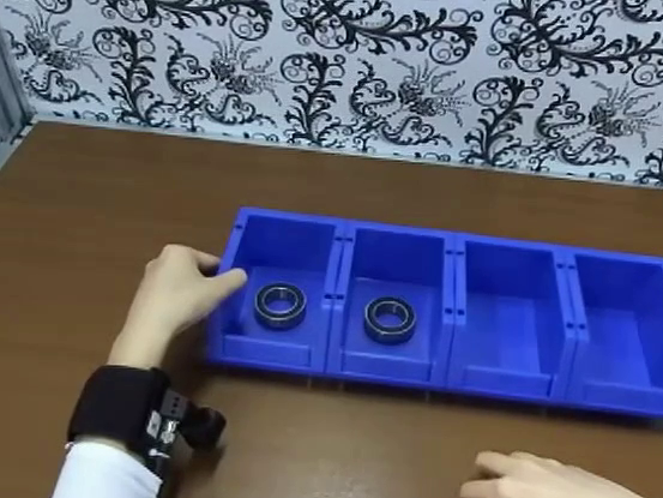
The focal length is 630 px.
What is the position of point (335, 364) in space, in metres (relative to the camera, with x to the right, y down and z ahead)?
(0.004, 0.102, 0.548)

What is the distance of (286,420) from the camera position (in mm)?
541

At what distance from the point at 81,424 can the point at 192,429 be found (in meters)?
0.082

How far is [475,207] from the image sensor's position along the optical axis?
83.2 centimetres

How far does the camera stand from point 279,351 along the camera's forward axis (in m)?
0.553

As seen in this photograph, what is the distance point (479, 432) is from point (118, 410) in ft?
0.987

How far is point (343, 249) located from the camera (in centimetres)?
59.3

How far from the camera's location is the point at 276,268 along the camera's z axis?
63.8 cm

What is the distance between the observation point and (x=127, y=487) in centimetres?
40.9

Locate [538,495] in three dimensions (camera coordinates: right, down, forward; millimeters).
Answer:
(132, 157, 381)

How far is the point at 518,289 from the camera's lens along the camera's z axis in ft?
2.047

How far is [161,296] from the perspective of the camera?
19.60 inches

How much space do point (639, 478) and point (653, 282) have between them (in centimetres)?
21.3

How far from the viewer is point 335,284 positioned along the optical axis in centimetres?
56.3

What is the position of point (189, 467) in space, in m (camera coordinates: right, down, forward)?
(-0.116, 0.178, 0.501)
